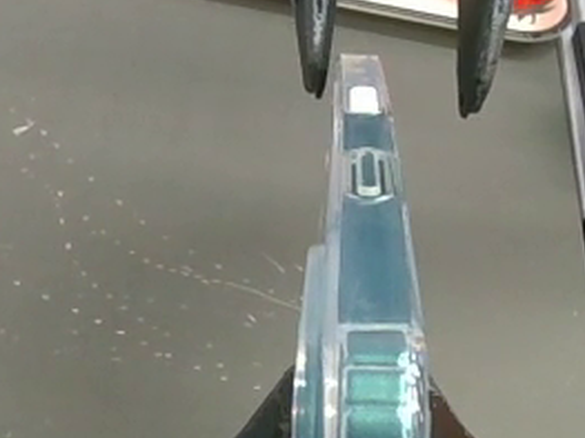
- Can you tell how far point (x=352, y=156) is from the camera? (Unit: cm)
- 12.7 cm.
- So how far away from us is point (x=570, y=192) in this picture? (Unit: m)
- 0.503 m.
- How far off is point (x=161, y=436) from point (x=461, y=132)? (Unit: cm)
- 26.2 cm.
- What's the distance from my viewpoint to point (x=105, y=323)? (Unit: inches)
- 15.8 in.
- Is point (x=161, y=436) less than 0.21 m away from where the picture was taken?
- No.
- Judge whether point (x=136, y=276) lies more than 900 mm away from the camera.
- No.
